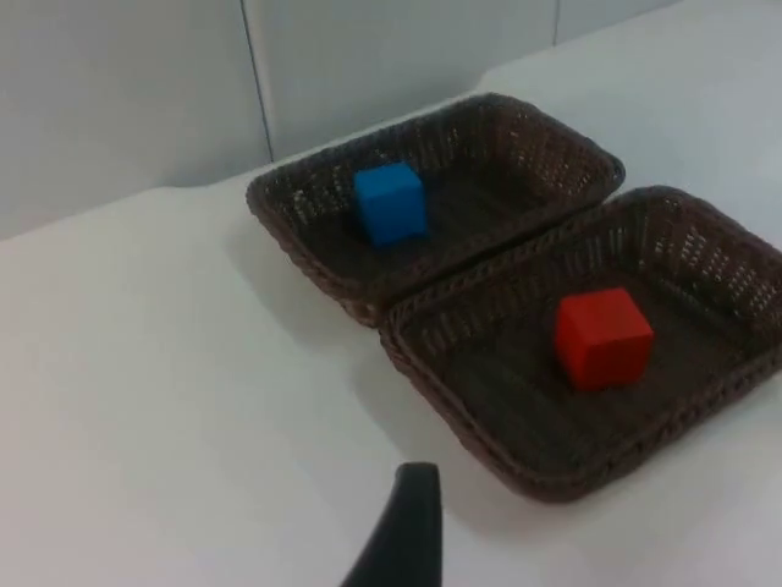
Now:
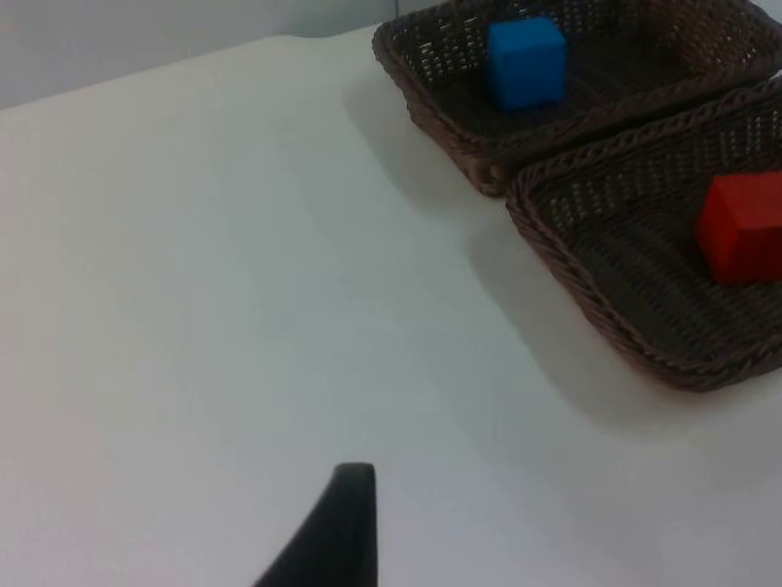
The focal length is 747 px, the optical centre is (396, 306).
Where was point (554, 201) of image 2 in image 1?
[425, 331]
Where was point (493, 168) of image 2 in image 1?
[367, 304]
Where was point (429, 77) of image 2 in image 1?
[304, 220]
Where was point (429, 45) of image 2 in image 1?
[301, 193]
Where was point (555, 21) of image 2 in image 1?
[413, 163]
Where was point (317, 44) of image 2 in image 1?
[197, 193]
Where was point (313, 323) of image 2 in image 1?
[207, 474]
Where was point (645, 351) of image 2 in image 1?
[515, 471]
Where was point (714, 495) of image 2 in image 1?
out of view
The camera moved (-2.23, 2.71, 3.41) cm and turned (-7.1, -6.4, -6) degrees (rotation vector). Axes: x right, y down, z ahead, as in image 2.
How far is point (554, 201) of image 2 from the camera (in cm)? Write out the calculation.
In image 1: (425, 331)
Lens distortion: small
Without the rotation = (425, 331) rotated by (7.1, 6.4, 6) degrees = (512, 245)
Shift in y = 245 - 201 = 44 px
Pixels from centre = 245 - 306 = -61 px
Depth = (focal length · move down - pixels from centre · move ahead) / shift = (747 · 2.71 - (-61) · 3.41) / 44 = (2024.37 - (-208.01)) / 44 = 2232.38 / 44 = 50.7 cm
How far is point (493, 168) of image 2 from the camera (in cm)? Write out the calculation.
In image 1: (367, 304)
Lens distortion: small
Without the rotation = (367, 304) rotated by (7.1, 6.4, 6) degrees = (456, 212)
Shift in y = 212 - 168 = 44 px
Pixels from centre = 212 - 306 = -94 px
Depth = (focal length · move down - pixels from centre · move ahead) / shift = (747 · 2.71 - (-94) · 3.41) / 44 = (2024.37 - (-320.54)) / 44 = 2344.91 / 44 = 53.3 cm
